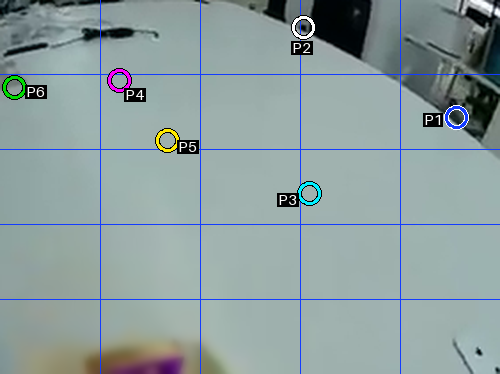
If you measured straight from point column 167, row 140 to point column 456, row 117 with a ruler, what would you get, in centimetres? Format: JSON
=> {"value_cm": 279.6}
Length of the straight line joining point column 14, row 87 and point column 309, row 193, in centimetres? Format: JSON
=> {"value_cm": 57.9}
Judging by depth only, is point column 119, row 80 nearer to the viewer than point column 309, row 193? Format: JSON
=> {"value": false}
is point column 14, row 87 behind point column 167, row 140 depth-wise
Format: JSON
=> {"value": true}
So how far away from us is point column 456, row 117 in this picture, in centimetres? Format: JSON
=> {"value_cm": 261.8}
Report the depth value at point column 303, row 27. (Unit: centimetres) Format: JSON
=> {"value_cm": 288.6}
